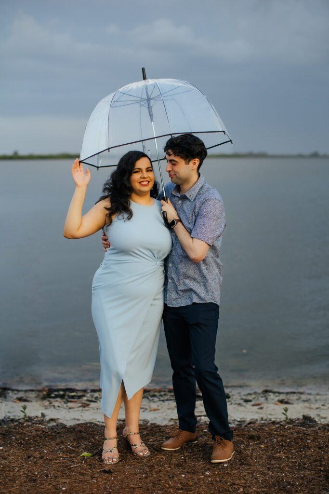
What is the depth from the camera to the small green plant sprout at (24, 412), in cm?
440.6
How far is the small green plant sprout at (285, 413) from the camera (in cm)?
432.4
